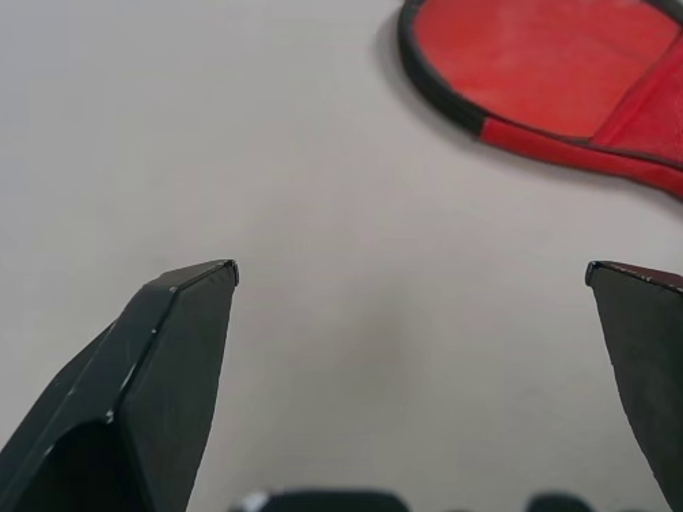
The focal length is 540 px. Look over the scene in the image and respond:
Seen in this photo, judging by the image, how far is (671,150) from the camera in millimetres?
240

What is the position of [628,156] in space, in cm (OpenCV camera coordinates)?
(13.2, -4.6, 23.7)

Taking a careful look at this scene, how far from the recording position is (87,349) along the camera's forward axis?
0.068 metres

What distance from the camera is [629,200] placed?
23.1 cm

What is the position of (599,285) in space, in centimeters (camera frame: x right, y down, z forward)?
(4.8, 0.6, 9.8)

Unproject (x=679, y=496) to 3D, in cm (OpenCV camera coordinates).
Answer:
(4.7, 3.3, 7.2)

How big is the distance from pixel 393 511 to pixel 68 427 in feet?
0.117

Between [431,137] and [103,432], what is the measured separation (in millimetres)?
216

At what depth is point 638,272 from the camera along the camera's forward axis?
8.5cm

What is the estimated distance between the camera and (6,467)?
0.191 ft

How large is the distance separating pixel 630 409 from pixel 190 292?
0.237 feet

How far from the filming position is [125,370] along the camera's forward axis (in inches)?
2.52

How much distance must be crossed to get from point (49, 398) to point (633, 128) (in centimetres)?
26.6

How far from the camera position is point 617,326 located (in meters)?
0.091

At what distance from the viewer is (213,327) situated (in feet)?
0.297

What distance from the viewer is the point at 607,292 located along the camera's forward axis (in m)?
0.095
